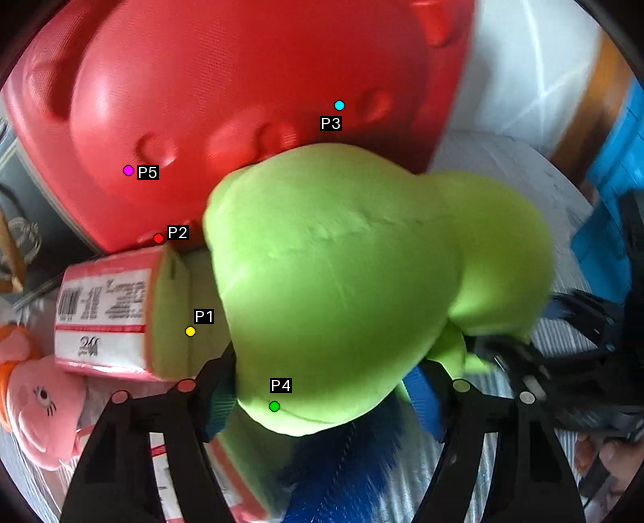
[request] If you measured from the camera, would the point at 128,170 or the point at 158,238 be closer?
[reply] The point at 128,170
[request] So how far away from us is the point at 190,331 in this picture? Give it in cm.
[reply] About 15.3 cm
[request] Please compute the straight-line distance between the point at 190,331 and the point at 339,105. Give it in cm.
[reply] About 16.6 cm
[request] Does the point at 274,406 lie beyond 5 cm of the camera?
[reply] Yes
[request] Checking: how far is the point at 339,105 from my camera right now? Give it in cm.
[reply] About 9.7 cm
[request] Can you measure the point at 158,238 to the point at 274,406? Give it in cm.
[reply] About 12.7 cm
